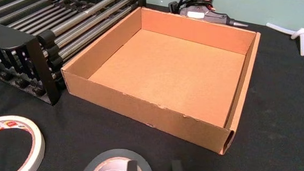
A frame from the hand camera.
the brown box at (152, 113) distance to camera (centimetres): 22.2
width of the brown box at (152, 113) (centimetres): 20.2
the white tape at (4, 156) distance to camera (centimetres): 21.2
